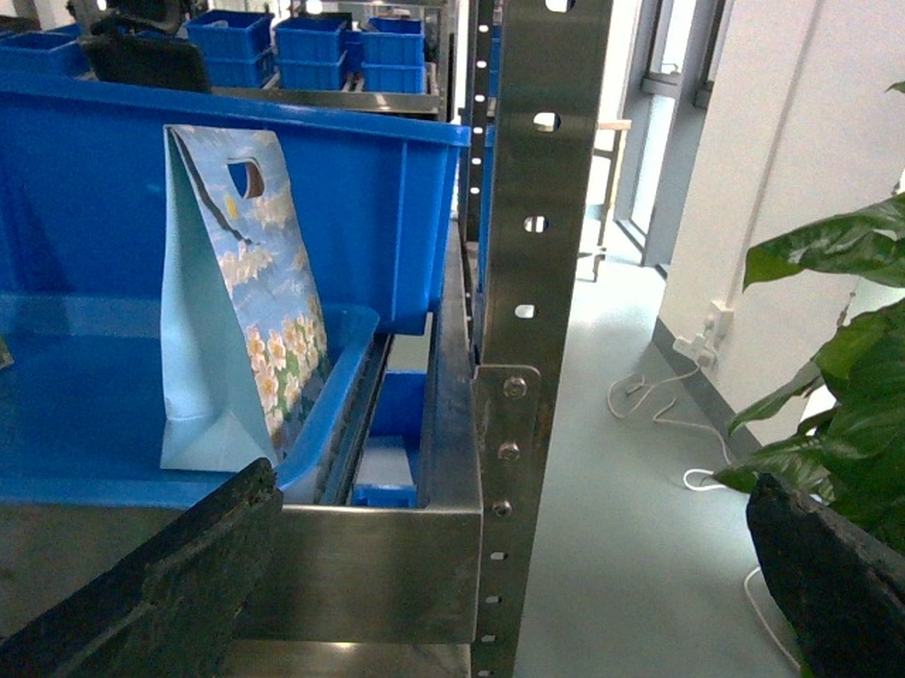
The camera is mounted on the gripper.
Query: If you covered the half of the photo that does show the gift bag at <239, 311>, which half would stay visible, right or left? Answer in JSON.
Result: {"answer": "right"}
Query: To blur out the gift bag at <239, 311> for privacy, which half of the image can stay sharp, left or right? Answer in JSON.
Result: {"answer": "right"}
